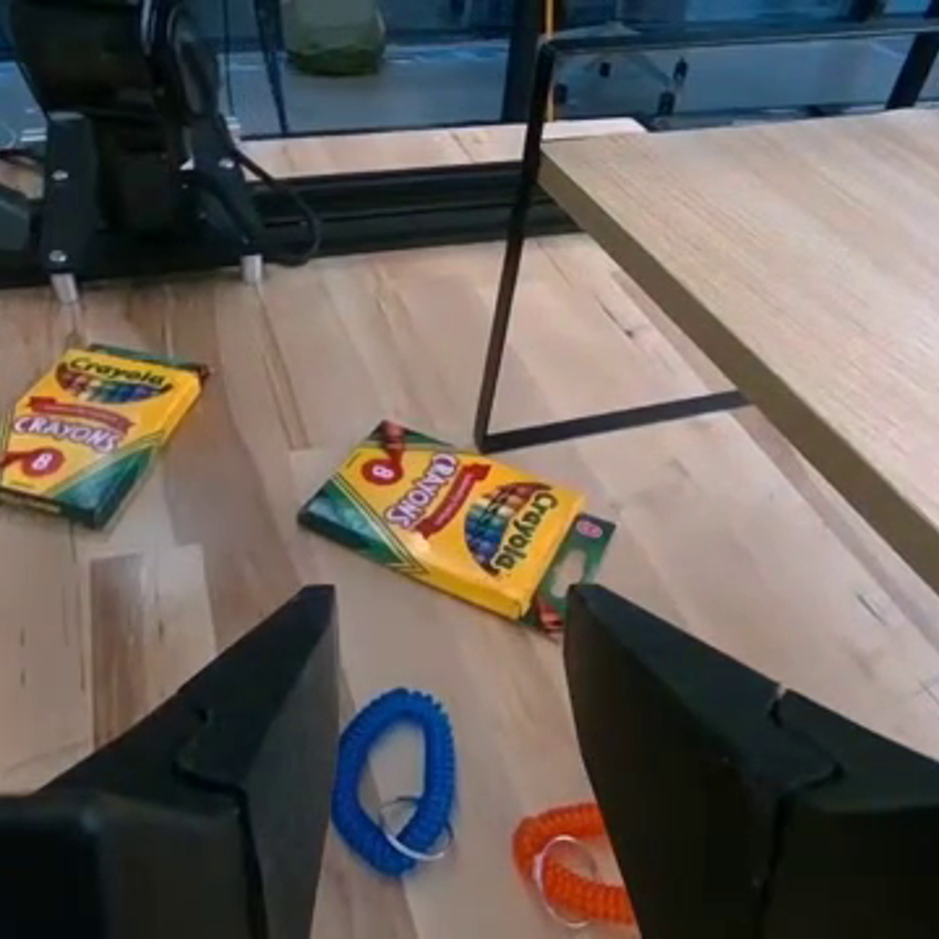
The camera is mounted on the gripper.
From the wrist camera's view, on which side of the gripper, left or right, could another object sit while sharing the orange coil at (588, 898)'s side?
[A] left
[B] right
B
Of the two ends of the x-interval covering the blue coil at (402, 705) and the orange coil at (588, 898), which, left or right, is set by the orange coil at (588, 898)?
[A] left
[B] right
B
